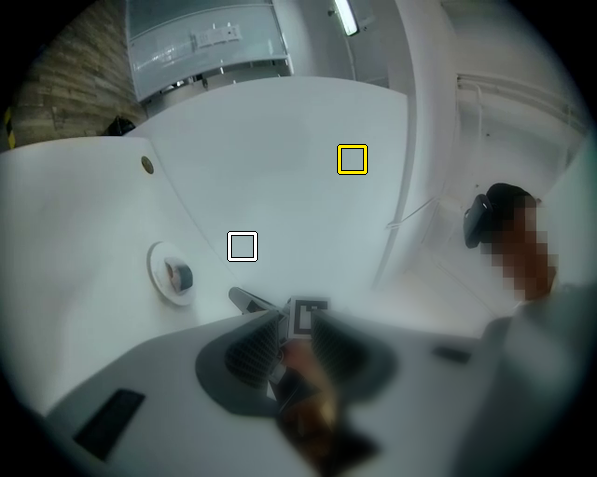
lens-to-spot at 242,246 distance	25.8 in.
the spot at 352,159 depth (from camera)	26.0 in.
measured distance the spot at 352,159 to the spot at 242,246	28.3 in.
